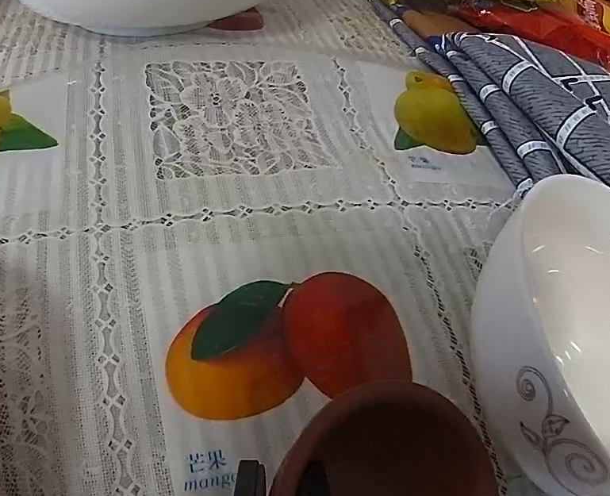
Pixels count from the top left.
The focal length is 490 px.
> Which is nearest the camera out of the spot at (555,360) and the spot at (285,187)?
the spot at (555,360)
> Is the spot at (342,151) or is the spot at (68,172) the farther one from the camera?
the spot at (342,151)
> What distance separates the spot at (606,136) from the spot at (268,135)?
16.2 centimeters
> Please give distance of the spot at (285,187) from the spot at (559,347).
13.0 centimeters
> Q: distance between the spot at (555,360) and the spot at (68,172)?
18.3 centimeters
